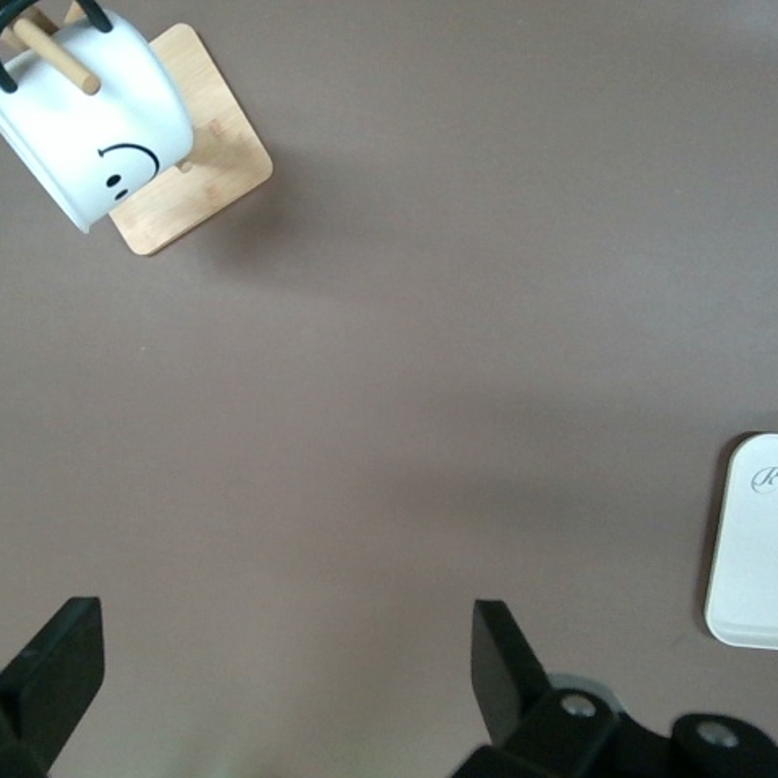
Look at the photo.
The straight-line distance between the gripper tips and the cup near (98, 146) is 0.27 m.
